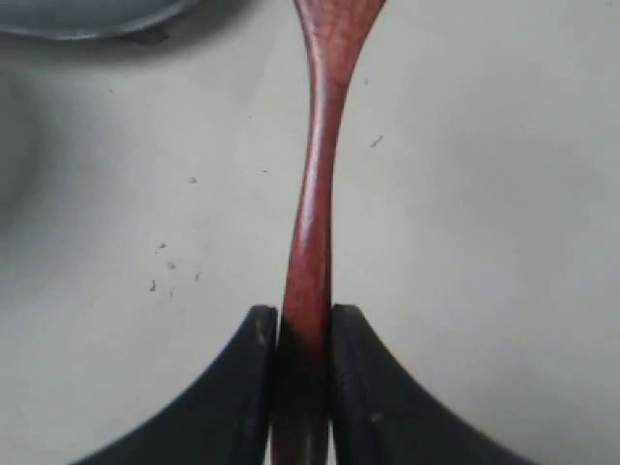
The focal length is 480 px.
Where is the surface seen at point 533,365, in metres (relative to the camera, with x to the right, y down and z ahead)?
(0.120, 0.082, 0.257)

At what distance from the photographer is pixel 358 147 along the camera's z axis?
0.803 feet

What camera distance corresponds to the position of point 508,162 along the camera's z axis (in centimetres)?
26.1

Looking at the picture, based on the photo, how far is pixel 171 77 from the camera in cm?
22.8

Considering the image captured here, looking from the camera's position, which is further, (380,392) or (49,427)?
(49,427)

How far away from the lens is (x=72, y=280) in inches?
8.40

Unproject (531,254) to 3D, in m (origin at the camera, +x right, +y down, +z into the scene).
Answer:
(0.121, 0.023, 0.261)

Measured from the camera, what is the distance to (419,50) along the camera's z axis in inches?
10.05

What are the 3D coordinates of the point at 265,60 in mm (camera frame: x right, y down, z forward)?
(-21, -76, 238)

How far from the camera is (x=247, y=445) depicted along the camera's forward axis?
0.064 m

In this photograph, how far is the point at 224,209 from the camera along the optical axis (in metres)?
0.229

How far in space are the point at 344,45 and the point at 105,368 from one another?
178mm

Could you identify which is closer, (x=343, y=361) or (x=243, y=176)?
(x=343, y=361)

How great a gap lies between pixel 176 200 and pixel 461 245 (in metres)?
0.147

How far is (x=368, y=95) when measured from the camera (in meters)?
0.248

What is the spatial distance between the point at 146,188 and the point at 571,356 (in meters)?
0.239

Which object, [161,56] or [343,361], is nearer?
[343,361]

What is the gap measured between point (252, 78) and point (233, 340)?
168 millimetres

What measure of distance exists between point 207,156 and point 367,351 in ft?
0.520

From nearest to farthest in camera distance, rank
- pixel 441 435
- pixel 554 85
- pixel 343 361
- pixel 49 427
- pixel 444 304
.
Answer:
pixel 441 435 < pixel 343 361 < pixel 49 427 < pixel 444 304 < pixel 554 85

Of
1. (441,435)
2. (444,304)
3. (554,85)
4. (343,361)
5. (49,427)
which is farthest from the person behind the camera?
(554,85)

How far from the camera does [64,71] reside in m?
0.219

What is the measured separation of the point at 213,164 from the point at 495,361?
6.99 inches
